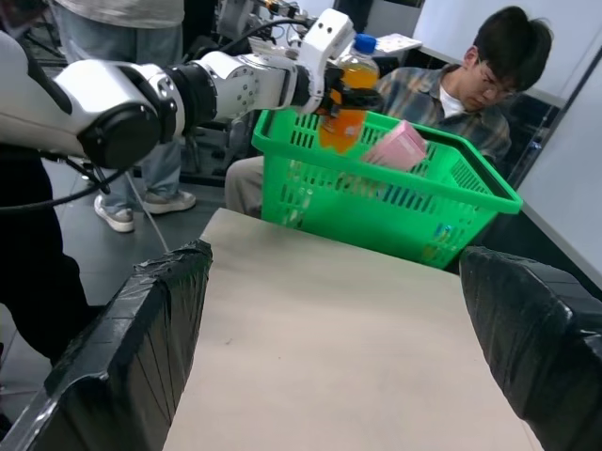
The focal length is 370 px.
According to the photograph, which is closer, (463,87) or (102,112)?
(102,112)

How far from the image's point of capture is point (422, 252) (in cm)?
59.4

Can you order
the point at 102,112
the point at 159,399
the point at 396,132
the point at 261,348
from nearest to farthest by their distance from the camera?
1. the point at 159,399
2. the point at 102,112
3. the point at 261,348
4. the point at 396,132

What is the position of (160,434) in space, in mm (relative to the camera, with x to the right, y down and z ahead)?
(-25, 38, 68)

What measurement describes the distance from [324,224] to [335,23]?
0.283m

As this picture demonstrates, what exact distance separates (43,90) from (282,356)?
0.965ft

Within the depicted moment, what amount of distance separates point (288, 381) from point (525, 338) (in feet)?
0.988

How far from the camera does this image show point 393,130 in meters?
0.575

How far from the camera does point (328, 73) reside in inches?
17.78

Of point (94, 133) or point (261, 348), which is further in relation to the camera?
point (261, 348)

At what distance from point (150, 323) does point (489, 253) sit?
8.0cm

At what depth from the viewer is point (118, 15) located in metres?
1.019

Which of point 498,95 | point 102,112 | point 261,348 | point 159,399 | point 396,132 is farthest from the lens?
point 498,95

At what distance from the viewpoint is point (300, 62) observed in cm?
44.1

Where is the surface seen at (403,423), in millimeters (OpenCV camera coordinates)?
(96, 177, 335)

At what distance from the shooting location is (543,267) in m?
0.076

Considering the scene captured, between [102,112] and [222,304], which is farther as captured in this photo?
[222,304]

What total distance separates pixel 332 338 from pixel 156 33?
107.9 cm

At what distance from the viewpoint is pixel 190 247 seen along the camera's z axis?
96 millimetres

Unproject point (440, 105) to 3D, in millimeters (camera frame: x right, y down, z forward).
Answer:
(415, -353, 1073)

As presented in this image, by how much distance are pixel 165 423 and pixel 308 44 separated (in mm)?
439

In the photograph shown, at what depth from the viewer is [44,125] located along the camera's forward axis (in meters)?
0.254

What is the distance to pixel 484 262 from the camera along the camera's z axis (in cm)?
9.1
